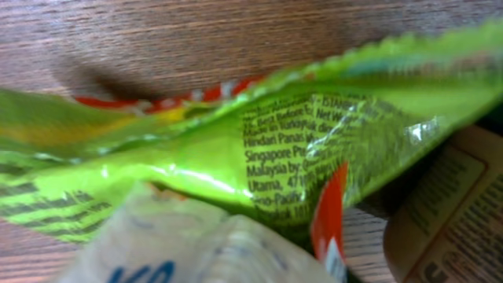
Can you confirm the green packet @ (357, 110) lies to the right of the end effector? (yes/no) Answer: yes
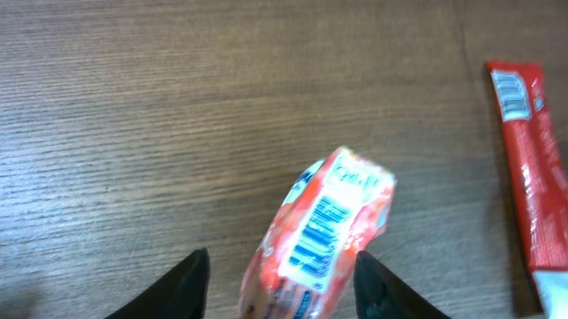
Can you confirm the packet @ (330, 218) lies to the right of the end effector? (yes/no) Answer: yes
